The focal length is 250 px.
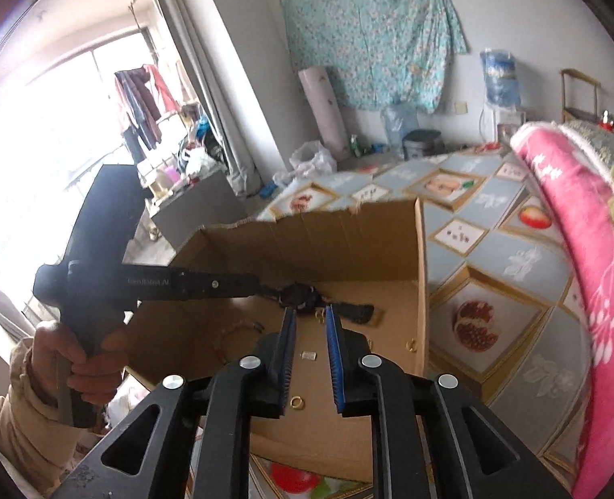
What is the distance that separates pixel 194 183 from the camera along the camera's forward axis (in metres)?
1.399

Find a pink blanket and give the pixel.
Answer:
(578, 240)

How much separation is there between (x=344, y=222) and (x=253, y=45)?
181.1 centimetres

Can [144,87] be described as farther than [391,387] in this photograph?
Yes

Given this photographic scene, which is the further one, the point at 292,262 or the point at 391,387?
the point at 292,262

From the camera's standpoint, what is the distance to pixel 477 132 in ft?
4.389

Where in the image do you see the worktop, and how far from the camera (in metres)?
[518, 267], 0.214 metres

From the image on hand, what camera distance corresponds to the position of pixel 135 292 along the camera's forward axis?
12.9cm

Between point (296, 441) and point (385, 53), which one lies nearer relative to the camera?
point (296, 441)

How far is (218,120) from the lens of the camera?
1.574 m

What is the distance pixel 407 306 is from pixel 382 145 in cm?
185.6

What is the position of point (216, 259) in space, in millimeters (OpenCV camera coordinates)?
(-139, 15, 365)

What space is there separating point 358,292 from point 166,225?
142.0cm

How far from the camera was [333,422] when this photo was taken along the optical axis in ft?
0.623

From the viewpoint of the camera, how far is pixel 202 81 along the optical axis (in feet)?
4.423

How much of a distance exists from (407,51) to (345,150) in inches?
37.49

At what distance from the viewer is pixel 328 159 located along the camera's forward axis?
1.617m

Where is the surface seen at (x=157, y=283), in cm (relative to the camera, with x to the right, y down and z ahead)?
(-9.8, 2.1, 14.0)

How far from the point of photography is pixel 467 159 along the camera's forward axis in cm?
43.6
